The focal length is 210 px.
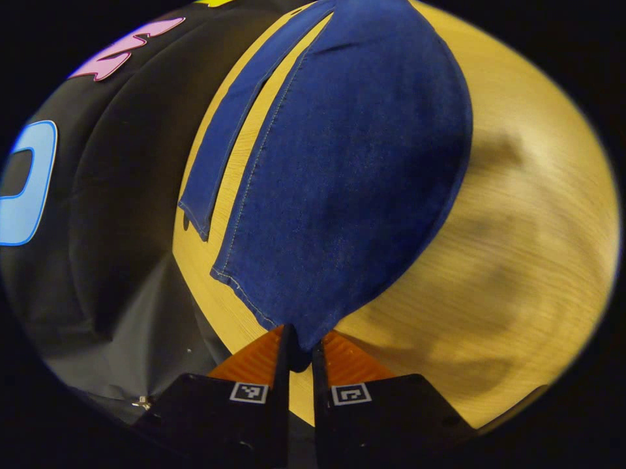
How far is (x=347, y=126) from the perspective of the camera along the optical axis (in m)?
0.12

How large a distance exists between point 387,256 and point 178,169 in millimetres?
527

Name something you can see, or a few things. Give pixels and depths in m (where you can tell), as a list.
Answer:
- dark blue denim jeans [347,169]: 0.115 m
- pale yellow wooden table [516,261]

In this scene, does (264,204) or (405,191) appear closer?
(405,191)

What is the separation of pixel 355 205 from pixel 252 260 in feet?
0.36

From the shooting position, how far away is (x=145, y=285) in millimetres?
408

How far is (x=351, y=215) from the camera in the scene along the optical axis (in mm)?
113

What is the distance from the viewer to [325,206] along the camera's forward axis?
0.12 meters

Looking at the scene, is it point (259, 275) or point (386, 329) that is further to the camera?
point (259, 275)

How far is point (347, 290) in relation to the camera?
116mm

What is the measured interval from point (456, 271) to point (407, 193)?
0.163 ft

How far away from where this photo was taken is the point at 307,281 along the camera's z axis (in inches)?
5.28

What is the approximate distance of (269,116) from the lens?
17.2cm

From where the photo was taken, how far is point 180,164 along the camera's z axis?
41.7 cm

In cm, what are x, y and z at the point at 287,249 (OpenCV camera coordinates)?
(-1.8, 1.2, 14.6)

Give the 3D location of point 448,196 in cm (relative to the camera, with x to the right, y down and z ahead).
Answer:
(6.4, -2.1, 8.2)

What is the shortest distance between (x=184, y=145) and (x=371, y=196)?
1.675ft

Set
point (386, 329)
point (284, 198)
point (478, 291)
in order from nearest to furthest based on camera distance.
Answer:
1. point (478, 291)
2. point (386, 329)
3. point (284, 198)
